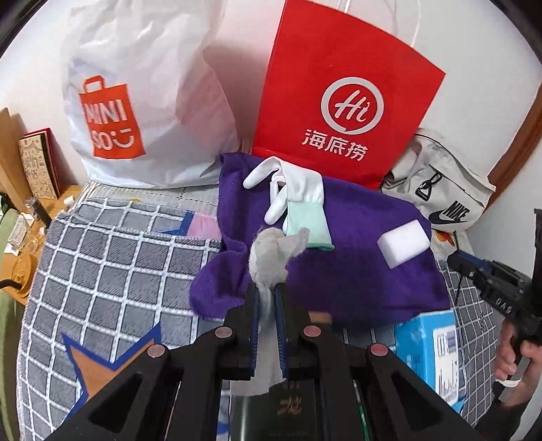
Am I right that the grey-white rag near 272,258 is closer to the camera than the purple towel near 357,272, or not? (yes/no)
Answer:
Yes
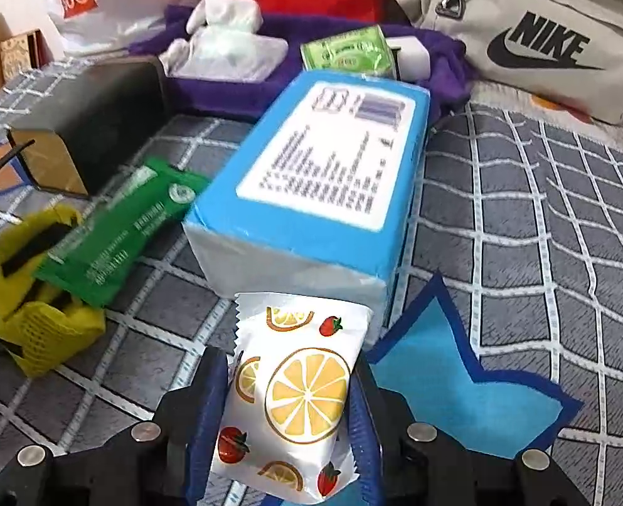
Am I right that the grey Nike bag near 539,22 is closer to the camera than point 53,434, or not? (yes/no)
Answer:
No
